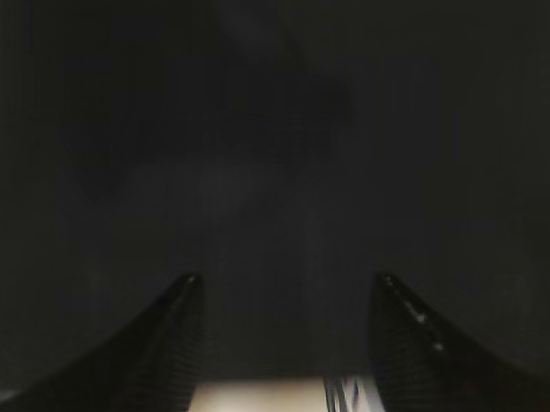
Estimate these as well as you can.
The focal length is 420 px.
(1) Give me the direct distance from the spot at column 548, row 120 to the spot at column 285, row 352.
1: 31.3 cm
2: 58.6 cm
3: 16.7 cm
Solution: 3
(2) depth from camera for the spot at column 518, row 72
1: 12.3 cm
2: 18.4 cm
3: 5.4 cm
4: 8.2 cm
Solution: 2
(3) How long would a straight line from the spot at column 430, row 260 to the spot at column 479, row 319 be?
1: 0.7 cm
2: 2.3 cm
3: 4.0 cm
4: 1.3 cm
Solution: 3
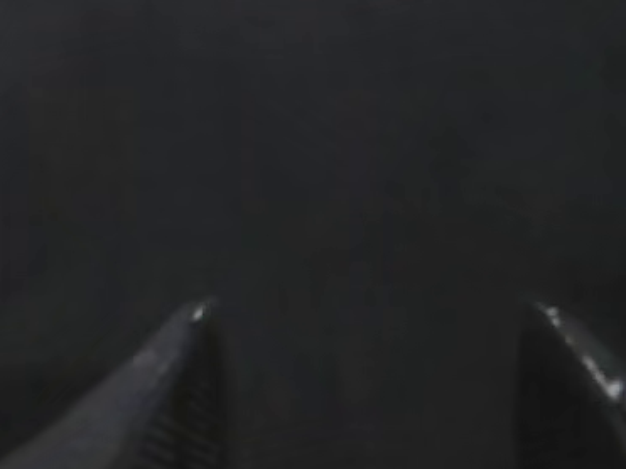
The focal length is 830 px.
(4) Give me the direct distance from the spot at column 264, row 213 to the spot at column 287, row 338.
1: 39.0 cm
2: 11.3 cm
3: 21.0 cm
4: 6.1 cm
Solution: 4
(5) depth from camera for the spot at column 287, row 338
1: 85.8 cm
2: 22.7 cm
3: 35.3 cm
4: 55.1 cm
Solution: 3
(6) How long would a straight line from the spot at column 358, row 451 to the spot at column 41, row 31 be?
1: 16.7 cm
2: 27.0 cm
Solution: 2
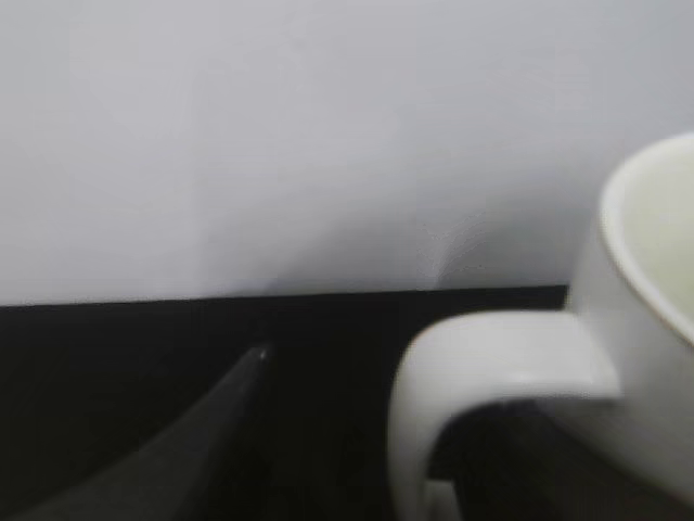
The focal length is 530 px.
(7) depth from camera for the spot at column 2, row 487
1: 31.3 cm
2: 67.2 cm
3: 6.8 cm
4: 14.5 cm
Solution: 4
